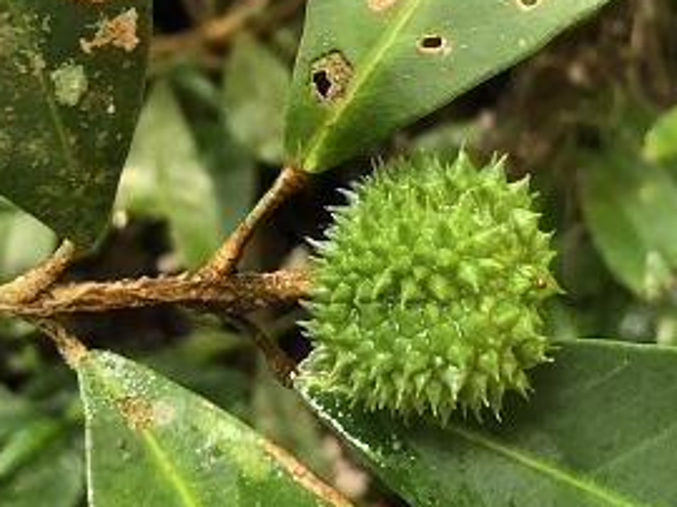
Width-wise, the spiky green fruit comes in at 29 mm.
